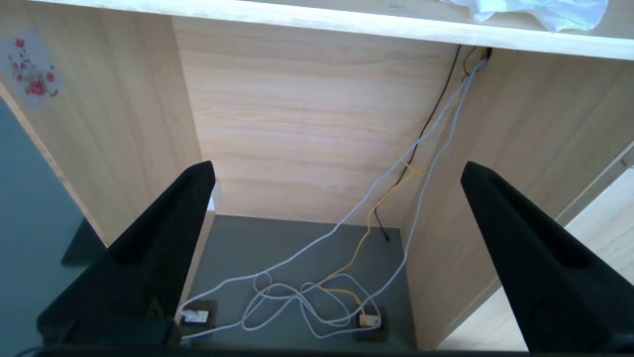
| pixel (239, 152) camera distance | 101.8 cm |
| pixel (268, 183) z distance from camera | 110.9 cm |
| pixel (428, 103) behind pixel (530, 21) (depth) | 58.3 cm |
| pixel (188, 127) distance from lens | 91.2 cm |
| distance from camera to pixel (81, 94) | 50.5 cm |
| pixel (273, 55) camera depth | 80.5 cm |
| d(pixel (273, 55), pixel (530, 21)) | 61.4 cm |
